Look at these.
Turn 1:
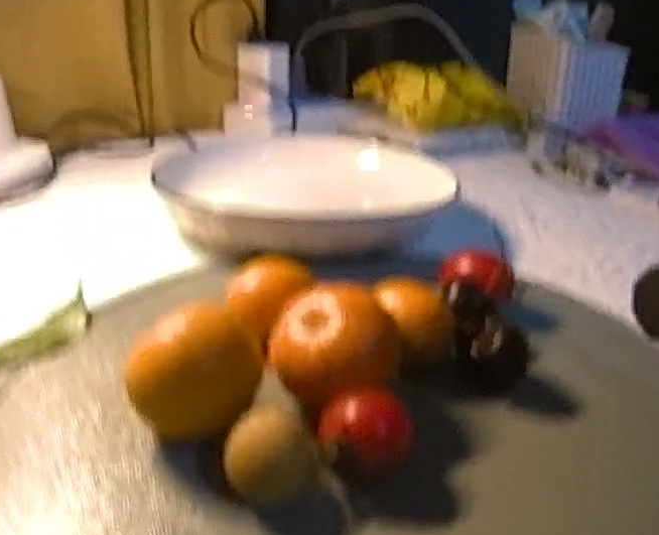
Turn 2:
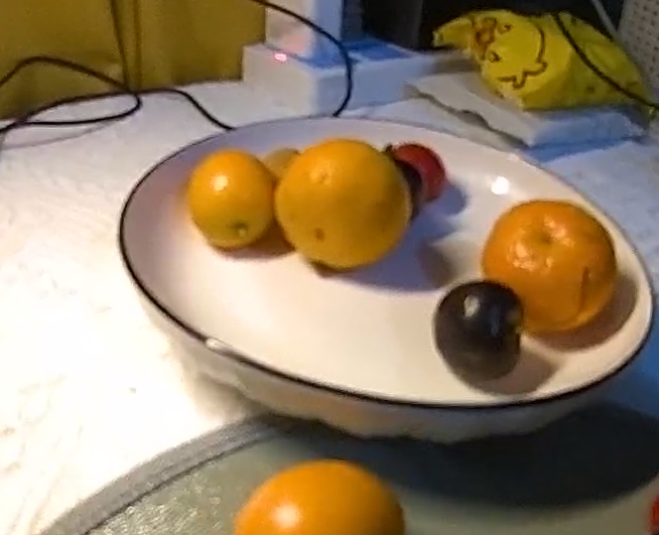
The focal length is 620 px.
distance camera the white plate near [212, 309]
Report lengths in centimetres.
18.7 centimetres

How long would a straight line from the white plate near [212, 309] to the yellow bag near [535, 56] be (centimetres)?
26.0 centimetres

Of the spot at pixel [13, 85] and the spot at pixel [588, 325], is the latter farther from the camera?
no

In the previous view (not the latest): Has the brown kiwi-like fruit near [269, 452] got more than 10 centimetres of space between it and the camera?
yes

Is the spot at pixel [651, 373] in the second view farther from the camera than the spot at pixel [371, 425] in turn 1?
yes

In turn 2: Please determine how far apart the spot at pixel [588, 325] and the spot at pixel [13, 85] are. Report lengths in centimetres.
33.6 centimetres

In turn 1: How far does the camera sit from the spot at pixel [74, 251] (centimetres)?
32.2 centimetres

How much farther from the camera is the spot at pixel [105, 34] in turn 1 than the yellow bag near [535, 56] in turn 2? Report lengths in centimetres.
13.1 centimetres

